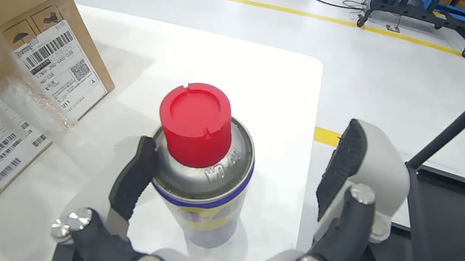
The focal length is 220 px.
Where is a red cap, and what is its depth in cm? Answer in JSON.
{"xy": [194, 123], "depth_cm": 9.5}
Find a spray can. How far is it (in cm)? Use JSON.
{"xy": [209, 184], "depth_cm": 11.1}
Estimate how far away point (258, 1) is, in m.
2.207
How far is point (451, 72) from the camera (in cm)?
163.0
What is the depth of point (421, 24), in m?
2.141
